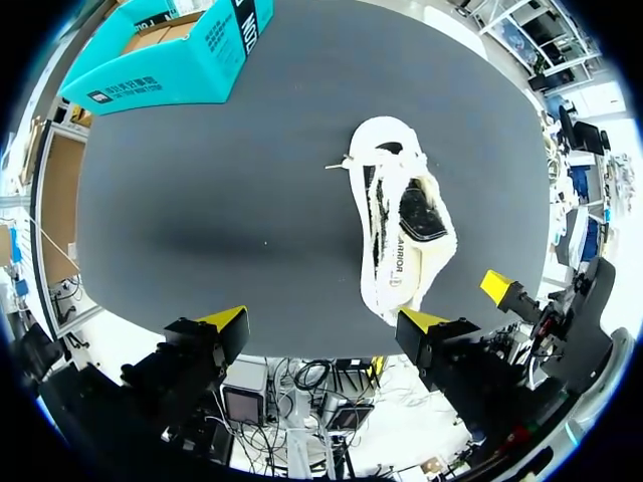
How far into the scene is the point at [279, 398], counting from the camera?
Estimated at 90.6 cm.
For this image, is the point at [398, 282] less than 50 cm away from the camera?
yes
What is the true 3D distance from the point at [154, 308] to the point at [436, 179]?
I get 48.7 cm.
